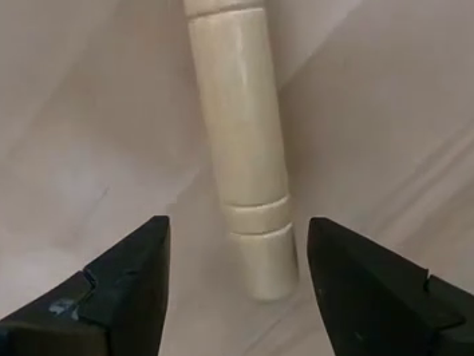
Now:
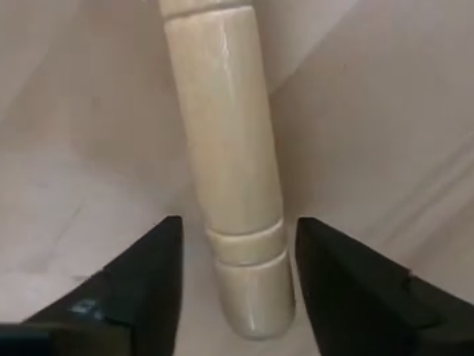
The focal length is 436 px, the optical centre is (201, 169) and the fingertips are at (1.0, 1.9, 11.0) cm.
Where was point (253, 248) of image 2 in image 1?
[262, 219]
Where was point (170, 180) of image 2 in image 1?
[184, 167]
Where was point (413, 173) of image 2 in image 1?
[407, 161]
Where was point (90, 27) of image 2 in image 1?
[120, 28]
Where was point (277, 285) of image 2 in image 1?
[283, 253]
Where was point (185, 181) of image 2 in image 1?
[198, 168]
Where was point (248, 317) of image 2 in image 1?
[257, 282]
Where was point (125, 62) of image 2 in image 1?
[149, 58]
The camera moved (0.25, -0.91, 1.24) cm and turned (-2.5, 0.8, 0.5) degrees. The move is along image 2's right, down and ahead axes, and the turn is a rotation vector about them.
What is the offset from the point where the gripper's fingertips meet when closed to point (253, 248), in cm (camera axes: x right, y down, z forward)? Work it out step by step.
Match in image 1: (262, 219)
Lens distortion: small
With the camera's turn undone = (262, 219) rotated by (2.5, -0.8, -0.5) degrees = (256, 199)
Shift in y = 199 - 248 = -49 px
Pixels from centre = 199 - 169 = 30 px
Depth = (focal length * move down - pixels from centre * move ahead) / shift = (436 * (-0.91) - 30 * 1.24) / (-49) = (-396.76 - 37.2) / (-49) = -433.96 / (-49) = 8.9 cm
Right of the camera = (x - centre x) * depth / focal length = (253 - 201) * 8.9 / 436 = 1.1 cm
Down from the camera = (y - centre y) * depth / focal length = (248 - 169) * 8.9 / 436 = 1.6 cm
From the fingertips = (right, down, depth) - fingertips = (1.1, 1.6, 8.9) - (1.0, 1.9, 11.0) = (0.1, -0.3, -2.1) cm
Between the fingers? yes
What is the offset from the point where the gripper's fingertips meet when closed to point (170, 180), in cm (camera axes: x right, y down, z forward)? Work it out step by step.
Match in image 1: (184, 167)
Lens distortion: small
With the camera's turn undone = (184, 167) rotated by (2.5, -0.8, -0.5) degrees = (178, 148)
Shift in y = 148 - 180 = -32 px
Pixels from centre = 148 - 169 = -21 px
Depth = (focal length * move down - pixels from centre * move ahead) / shift = (436 * (-0.91) - (-21) * 1.24) / (-32) = (-396.76 - (-26.04)) / (-32) = -370.72 / (-32) = 11.6 cm
Right of the camera = (x - centre x) * depth / focal length = (170 - 201) * 11.6 / 436 = -0.8 cm
Down from the camera = (y - centre y) * depth / focal length = (180 - 169) * 11.6 / 436 = 0.3 cm
From the fingertips = (right, down, depth) - fingertips = (-0.8, 0.3, 11.6) - (1.0, 1.9, 11.0) = (-1.8, -1.6, 0.6) cm
Between the fingers? maybe
